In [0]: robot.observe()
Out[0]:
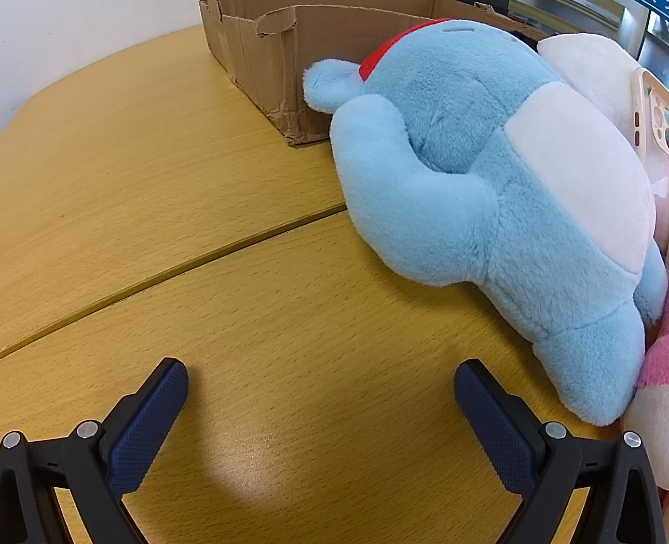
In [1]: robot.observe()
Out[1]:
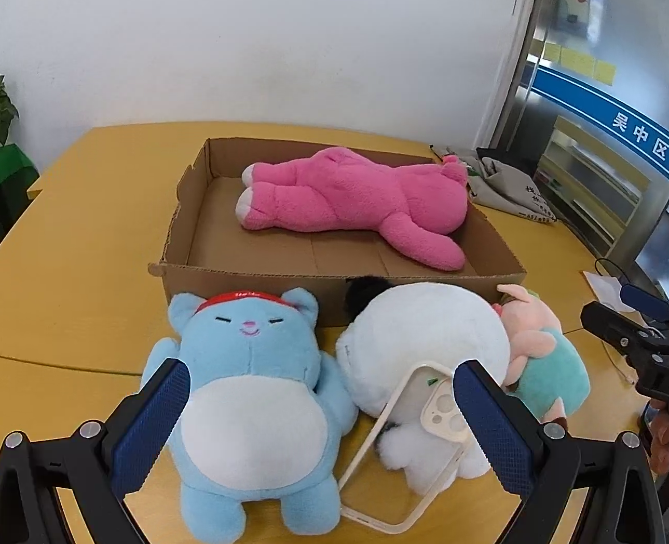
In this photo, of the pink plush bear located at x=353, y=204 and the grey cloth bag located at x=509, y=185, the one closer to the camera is the pink plush bear.
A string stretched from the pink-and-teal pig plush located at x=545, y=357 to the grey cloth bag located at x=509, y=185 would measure 692 millimetres.
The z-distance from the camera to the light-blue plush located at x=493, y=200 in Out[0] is 88 millimetres.
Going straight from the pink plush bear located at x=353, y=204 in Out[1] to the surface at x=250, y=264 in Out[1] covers 163 millimetres.
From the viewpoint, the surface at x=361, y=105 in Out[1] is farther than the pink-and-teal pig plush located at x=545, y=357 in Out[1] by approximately 644 millimetres.
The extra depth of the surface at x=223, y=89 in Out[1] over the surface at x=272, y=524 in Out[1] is 571 millimetres.
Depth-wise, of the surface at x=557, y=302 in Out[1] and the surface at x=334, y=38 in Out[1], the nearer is the surface at x=557, y=302 in Out[1].
